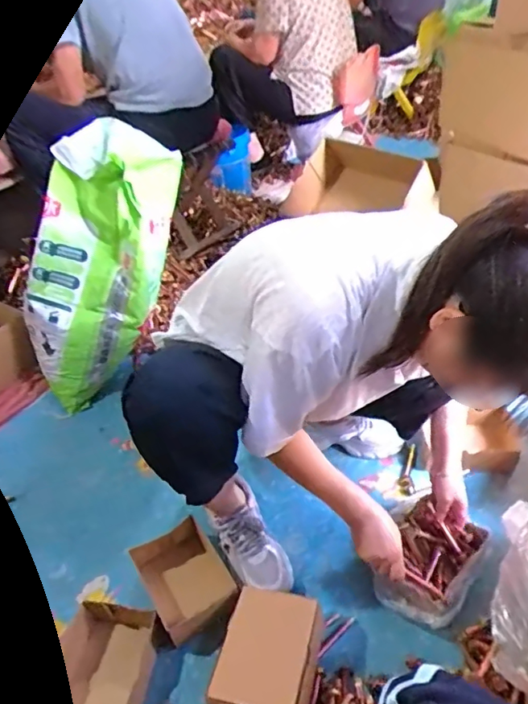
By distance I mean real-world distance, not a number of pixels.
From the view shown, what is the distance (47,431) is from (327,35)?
143.9 cm

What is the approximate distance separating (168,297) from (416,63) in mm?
1524

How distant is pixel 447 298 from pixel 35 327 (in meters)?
0.981

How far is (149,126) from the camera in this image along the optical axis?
4.744 ft

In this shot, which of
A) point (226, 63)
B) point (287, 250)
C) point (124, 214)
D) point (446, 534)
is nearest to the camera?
point (287, 250)

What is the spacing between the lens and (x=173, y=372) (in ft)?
2.326

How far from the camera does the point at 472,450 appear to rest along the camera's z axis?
1.044 metres

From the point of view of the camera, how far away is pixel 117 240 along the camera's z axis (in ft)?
3.906

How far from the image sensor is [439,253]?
58.8 centimetres

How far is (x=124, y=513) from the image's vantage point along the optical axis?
1.010 m

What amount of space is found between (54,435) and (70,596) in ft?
1.243

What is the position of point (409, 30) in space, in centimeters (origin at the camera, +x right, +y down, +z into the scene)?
(64.5, -142.9, 233.6)

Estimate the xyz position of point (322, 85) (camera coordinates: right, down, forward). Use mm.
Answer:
(193, -880, 1738)

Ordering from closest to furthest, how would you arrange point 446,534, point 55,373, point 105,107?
point 446,534 → point 55,373 → point 105,107

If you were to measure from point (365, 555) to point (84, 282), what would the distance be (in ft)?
2.768

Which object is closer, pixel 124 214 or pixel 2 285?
pixel 124 214

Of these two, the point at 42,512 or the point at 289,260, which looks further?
the point at 42,512

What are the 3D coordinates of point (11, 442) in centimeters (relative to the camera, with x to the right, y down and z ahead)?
(-56.1, 20.0, 116.8)

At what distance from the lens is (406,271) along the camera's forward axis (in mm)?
631

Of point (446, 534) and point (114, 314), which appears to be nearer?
point (446, 534)

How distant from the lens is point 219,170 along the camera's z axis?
188.5 cm

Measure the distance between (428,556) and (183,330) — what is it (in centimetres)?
57.2

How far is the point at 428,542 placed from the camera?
91.1 centimetres
